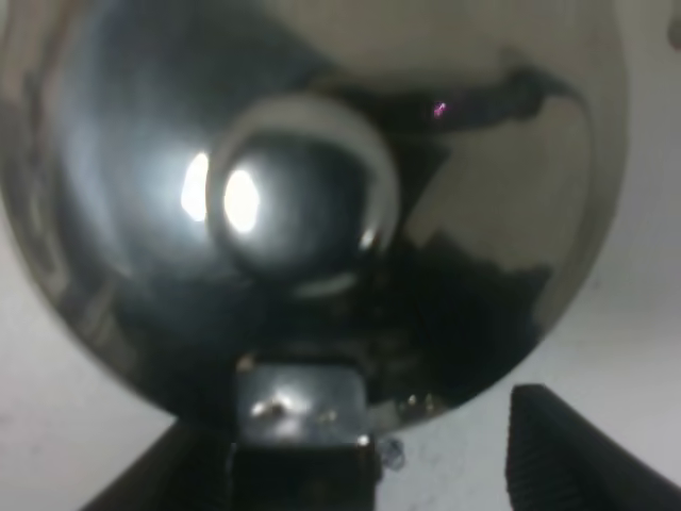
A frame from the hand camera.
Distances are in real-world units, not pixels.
How much distance lies between point x=429, y=446 and point x=649, y=347, point to point? 0.065 m
Camera distance of point x=501, y=390? 0.176 m
Give the depth of point x=578, y=342 relative to the camera. 0.173 m
